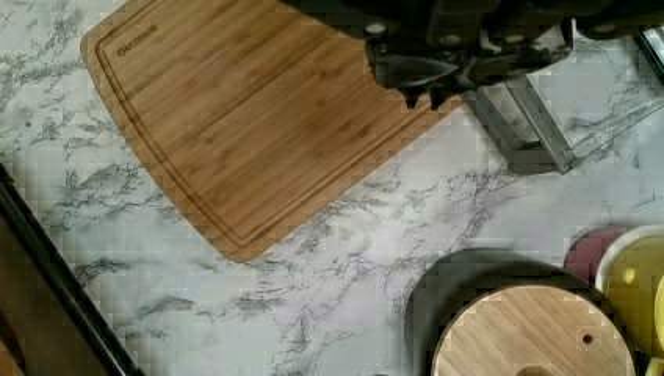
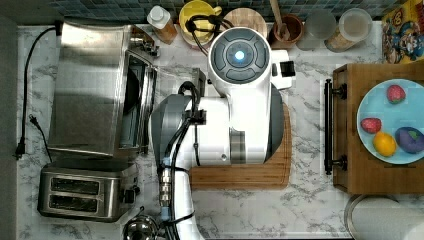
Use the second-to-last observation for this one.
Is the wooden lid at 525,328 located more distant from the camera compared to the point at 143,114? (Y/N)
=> N.
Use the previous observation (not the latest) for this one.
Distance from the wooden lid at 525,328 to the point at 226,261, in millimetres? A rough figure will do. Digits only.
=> 309
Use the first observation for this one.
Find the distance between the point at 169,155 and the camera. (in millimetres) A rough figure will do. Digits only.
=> 501
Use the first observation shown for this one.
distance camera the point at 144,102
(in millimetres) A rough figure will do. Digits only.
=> 504
